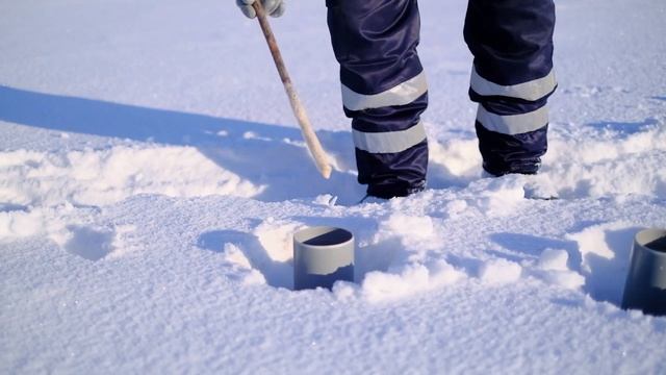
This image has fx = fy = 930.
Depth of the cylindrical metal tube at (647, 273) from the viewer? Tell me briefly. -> 1.56m, roughly.
